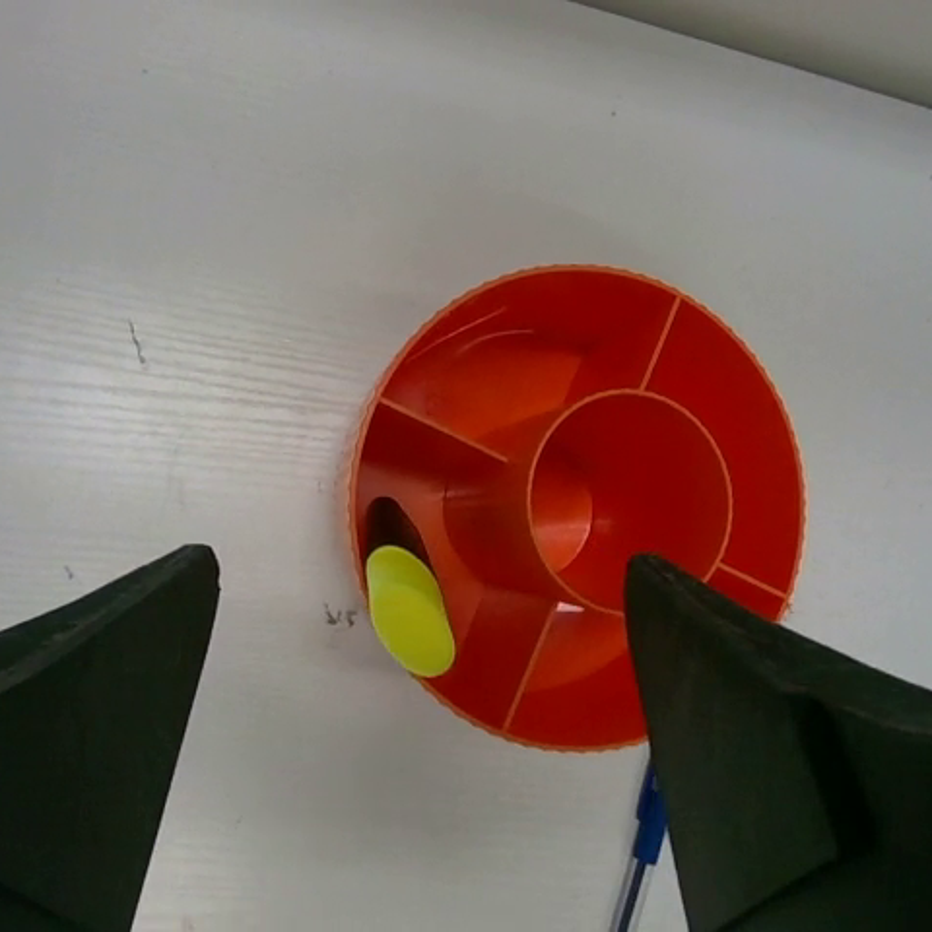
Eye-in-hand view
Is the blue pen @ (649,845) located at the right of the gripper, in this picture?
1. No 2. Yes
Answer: 2.
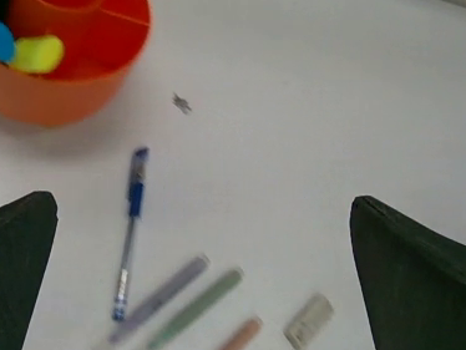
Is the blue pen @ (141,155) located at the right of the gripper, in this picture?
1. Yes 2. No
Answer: 2.
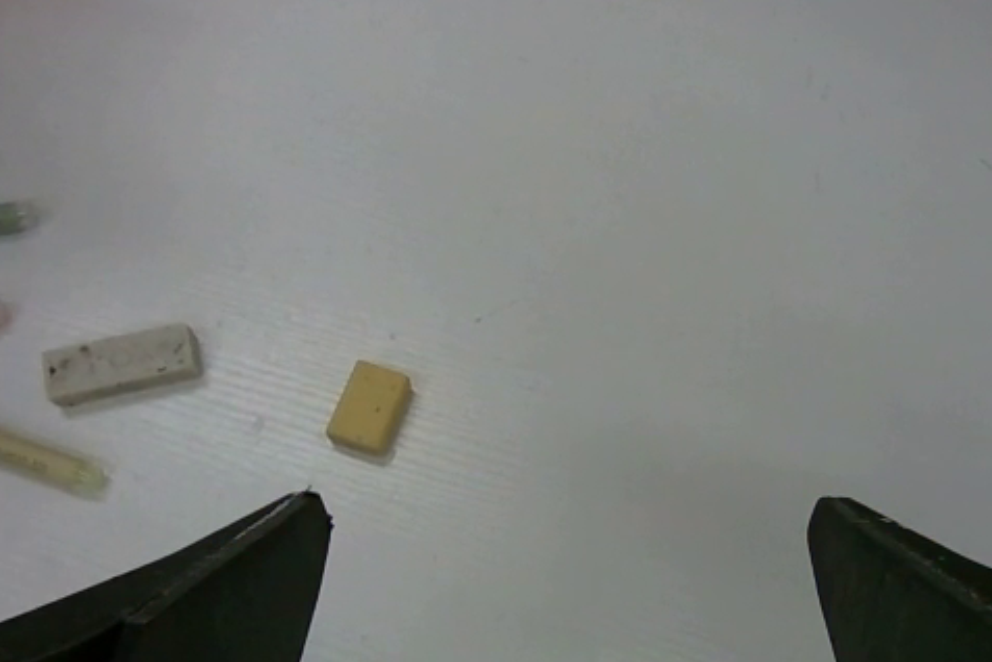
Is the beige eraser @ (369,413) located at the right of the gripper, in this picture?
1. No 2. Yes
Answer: 1.
